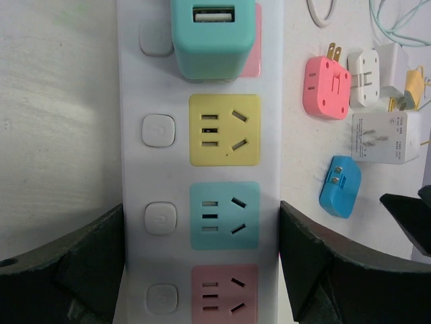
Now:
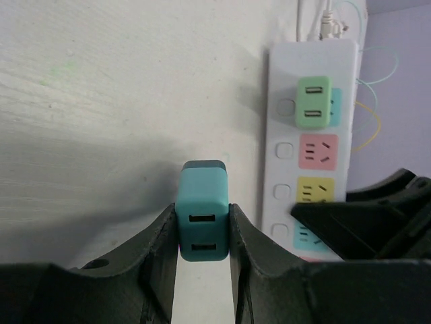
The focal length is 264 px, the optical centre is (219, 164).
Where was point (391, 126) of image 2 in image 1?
out of view
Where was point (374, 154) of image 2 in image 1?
out of view
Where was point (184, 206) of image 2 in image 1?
moved
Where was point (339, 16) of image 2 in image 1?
out of view
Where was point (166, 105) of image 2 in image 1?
hidden
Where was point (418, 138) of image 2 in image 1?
out of view
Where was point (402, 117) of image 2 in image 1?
out of view
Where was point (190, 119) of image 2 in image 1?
hidden
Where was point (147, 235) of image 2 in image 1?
on the gripper
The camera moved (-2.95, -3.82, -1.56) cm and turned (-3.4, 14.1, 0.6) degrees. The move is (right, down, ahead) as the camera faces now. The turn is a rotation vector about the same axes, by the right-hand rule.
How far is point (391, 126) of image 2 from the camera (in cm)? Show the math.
In image 1: out of view, so can't triangulate
Depth by eye ≈ 68.9 cm
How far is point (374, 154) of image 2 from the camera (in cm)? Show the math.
In image 1: out of view, so can't triangulate
Depth by eye ≈ 70.2 cm
